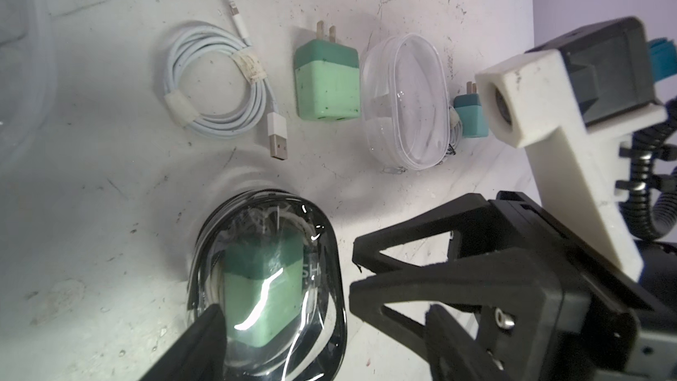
Q: Assuming they are the same real size, which would fill less of this camera's frame, the light blue charger at (470,119) or the mint charger at (326,85)?
A: the light blue charger
Q: If the light blue charger at (470,119) were perfectly sharp in this shot, would any blur on the mint charger at (326,85) come from it being behind the focus or in front of the focus?
A: in front of the focus
Q: In pixel coordinates, is x of the light blue charger at (470,119) minus x of the mint charger at (326,85) positive or negative?
A: positive
Q: To push the mint charger at (326,85) away from the light blue charger at (470,119), which side of the mint charger at (326,85) does my hand go on, left or right, from the camera's view?
A: right
